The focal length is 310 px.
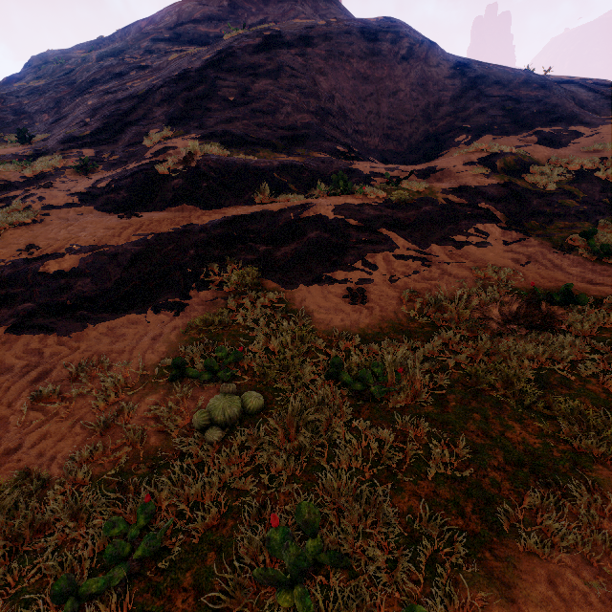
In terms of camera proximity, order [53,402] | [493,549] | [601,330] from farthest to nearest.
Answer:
[601,330]
[53,402]
[493,549]

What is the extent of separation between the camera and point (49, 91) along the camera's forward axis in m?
18.4

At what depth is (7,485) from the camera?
8.48 ft

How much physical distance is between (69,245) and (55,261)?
0.51 m

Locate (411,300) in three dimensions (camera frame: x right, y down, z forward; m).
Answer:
(1.71, -0.09, 4.95)

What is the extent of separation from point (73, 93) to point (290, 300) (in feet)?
72.0

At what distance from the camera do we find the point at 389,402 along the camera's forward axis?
304cm

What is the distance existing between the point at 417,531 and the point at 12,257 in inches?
300

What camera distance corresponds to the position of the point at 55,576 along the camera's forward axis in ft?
6.22

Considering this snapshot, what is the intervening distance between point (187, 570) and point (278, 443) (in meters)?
0.98

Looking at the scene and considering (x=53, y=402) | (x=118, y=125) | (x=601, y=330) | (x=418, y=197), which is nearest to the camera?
(x=53, y=402)

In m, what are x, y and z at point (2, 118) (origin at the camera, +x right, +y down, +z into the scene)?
(-16.99, -10.52, 17.12)

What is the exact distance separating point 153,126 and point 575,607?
14.5 m

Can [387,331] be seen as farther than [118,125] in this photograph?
No

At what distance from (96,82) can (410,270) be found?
73.1ft

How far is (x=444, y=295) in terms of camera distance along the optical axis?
501 centimetres

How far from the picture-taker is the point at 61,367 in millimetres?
4125

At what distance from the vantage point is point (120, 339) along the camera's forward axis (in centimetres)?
459

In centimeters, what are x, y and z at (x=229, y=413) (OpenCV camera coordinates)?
(-72, 100, 285)

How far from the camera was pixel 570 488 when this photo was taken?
1.99m

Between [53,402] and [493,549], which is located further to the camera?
[53,402]

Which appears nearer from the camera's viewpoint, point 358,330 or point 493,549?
point 493,549

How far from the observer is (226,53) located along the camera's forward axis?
525 inches
